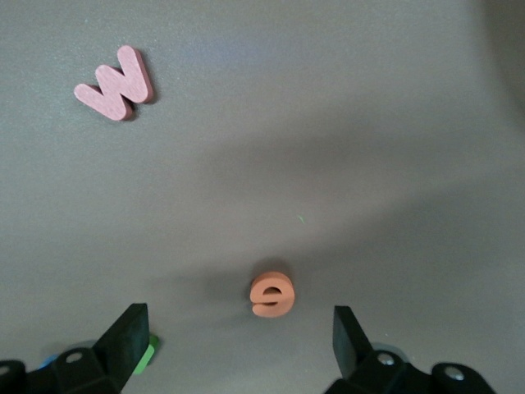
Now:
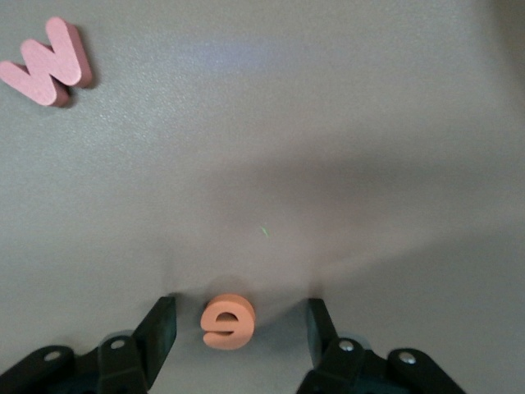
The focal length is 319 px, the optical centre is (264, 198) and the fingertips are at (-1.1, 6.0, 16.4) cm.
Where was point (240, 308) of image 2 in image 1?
[282, 282]
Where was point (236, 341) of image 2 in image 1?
[280, 310]
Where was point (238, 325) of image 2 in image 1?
[281, 296]
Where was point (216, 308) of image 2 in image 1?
[263, 284]
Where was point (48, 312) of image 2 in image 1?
[115, 296]
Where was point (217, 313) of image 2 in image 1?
[264, 288]
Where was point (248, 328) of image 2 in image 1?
[290, 298]
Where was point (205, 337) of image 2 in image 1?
[254, 308]
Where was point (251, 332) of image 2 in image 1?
[292, 301]
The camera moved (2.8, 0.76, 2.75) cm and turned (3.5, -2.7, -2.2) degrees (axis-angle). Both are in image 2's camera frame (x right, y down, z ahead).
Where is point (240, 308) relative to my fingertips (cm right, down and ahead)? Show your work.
Match in image 1: (282, 282)
Lens distortion: small
Corrected for the turn = (282, 282) rotated by (-3.5, 2.7, 2.2) degrees = (294, 304)
Parallax in x = 294 - 240 = 54 px
Pixels from centre = 294 - 264 = 30 px
Depth = (focal length * move right - pixels from centre * move ahead) / parallax = (319 * 2.8 - 30 * 2.75) / 54 = (893.2 - 82.5) / 54 = 810.7 / 54 = 15.0 cm
Right of the camera = (x - centre x) * depth / focal length = (240 - 264) * 15.0 / 319 = -1.1 cm
Down from the camera = (y - centre y) * depth / focal length = (308 - 198) * 15.0 / 319 = 5.2 cm
Offset = (right, down, depth) - fingertips = (-1.1, 5.2, 15.0) - (-1.1, 6.0, 16.4) = (0.0, -0.8, -1.4) cm
Between the fingers? yes
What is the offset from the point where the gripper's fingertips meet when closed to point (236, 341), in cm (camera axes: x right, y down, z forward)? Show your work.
Match in image 1: (280, 310)
Lens distortion: small
Corrected for the turn = (280, 310) rotated by (-3.5, 2.7, 2.2) degrees = (291, 334)
Parallax in x = 291 - 236 = 55 px
Pixels from centre = 291 - 264 = 27 px
Depth = (focal length * move right - pixels from centre * move ahead) / parallax = (319 * 2.8 - 27 * 2.75) / 55 = (893.2 - 74.25) / 55 = 818.95 / 55 = 14.9 cm
Right of the camera = (x - centre x) * depth / focal length = (236 - 264) * 14.9 / 319 = -1.3 cm
Down from the camera = (y - centre y) * depth / focal length = (341 - 198) * 14.9 / 319 = 6.7 cm
Offset = (right, down, depth) - fingertips = (-1.3, 6.7, 14.9) - (-1.1, 6.0, 16.4) = (-0.2, 0.7, -1.5) cm
Between the fingers? yes
